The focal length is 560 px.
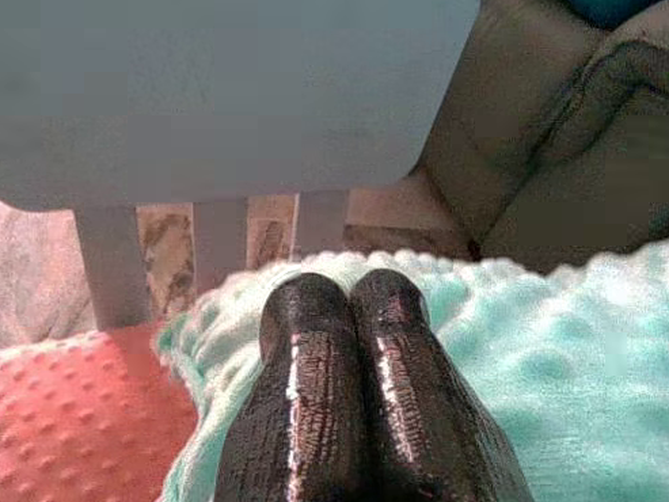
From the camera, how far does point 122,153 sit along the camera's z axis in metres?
0.401

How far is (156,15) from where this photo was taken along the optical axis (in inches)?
13.74

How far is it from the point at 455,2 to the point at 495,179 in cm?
53.9

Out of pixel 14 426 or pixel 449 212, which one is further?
pixel 449 212

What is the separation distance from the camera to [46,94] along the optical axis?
14.00 inches

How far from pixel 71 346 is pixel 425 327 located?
0.447 meters

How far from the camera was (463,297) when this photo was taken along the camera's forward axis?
0.143m

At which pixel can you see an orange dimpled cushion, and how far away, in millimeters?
[57, 457], 380 millimeters

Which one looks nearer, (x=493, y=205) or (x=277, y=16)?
(x=277, y=16)

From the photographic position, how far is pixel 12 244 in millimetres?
925

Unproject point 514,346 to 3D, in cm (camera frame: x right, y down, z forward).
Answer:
(4.2, 2.2, 12.9)

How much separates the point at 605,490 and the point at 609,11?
0.812 meters

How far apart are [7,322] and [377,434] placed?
0.942 metres

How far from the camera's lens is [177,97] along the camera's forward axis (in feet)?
1.271

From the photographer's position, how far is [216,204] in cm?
46.4

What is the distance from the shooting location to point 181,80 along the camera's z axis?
1.249 ft

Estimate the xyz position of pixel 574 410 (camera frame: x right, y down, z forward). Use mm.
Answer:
(46, 31, 107)

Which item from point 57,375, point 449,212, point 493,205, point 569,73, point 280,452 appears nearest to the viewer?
point 280,452
